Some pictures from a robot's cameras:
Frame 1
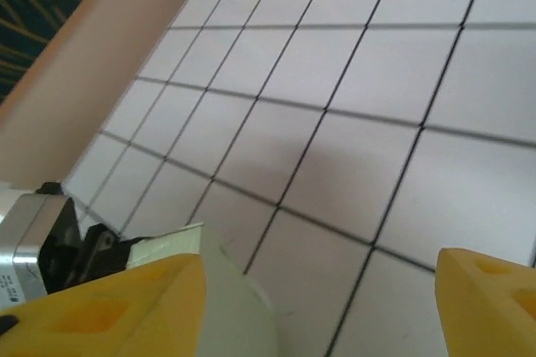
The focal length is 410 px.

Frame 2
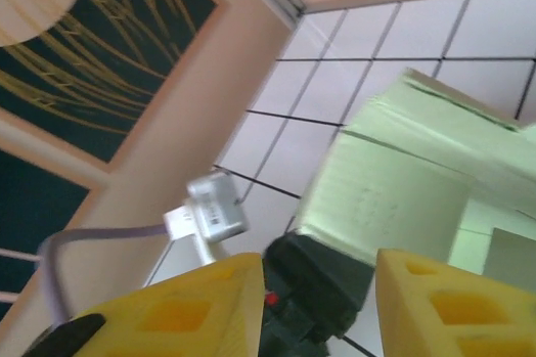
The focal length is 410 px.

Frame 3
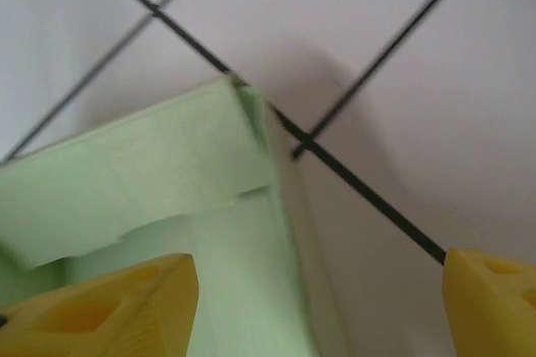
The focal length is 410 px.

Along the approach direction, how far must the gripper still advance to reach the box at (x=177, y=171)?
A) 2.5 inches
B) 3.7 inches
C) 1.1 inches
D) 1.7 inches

D

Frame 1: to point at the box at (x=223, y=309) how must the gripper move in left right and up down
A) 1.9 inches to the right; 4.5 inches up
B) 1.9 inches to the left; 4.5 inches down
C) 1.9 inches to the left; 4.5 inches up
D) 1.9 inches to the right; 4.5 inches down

B

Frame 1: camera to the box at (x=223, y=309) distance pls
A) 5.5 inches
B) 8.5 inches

B

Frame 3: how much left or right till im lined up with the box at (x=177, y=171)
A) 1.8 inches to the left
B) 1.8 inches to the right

A

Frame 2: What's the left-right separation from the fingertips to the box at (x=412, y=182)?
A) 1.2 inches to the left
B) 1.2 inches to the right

B

